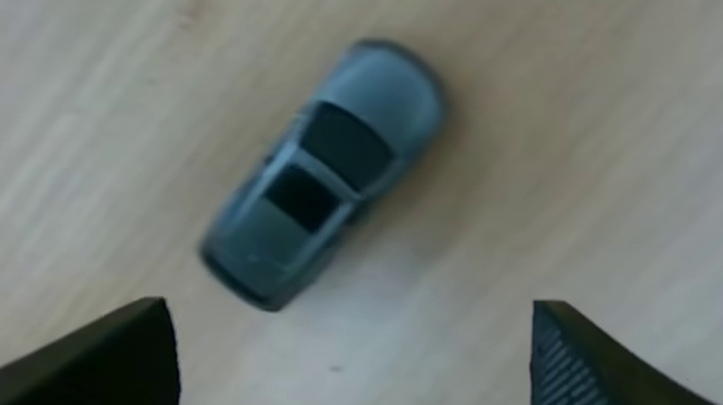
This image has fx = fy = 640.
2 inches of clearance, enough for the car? Yes
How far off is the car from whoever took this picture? The car appears at a camera distance of 5.5 inches.
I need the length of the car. A ruler laid along the car would read about 2.6 inches.
